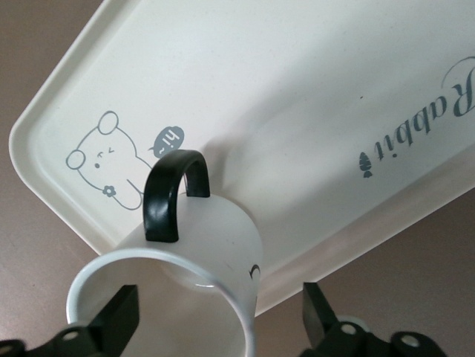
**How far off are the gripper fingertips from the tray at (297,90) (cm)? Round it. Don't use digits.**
thirteen centimetres

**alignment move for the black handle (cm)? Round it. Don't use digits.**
left: two centimetres, then up: six centimetres

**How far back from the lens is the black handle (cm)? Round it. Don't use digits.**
thirteen centimetres

